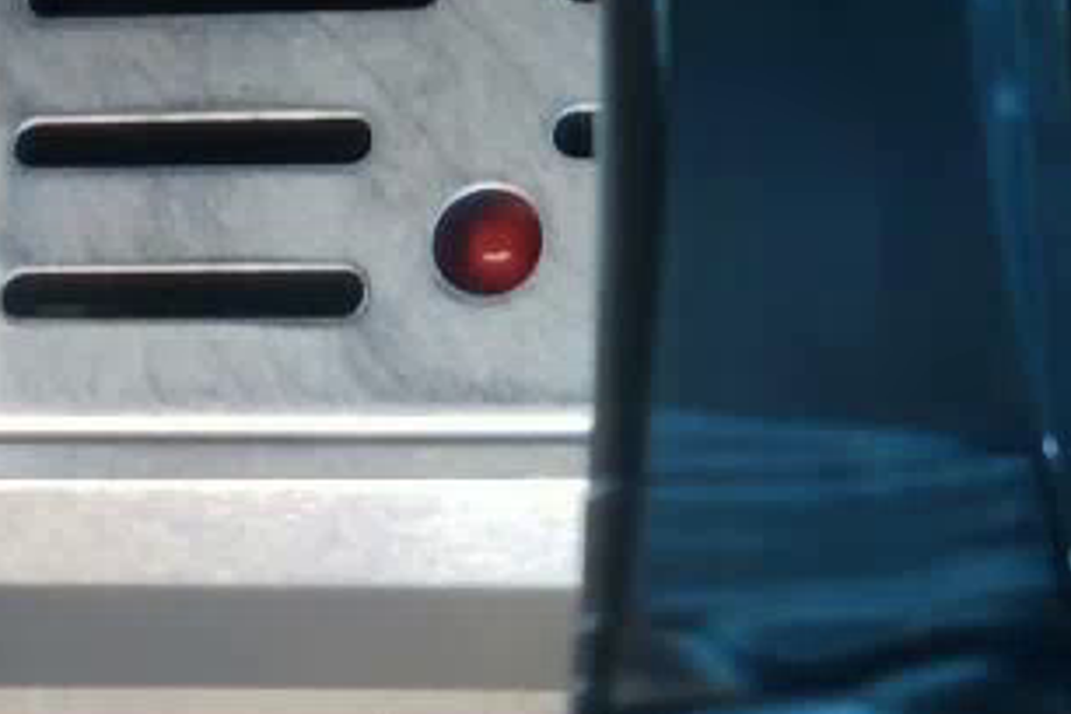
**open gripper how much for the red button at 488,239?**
Roughly 11 millimeters.

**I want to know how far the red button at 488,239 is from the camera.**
208 millimeters from the camera.

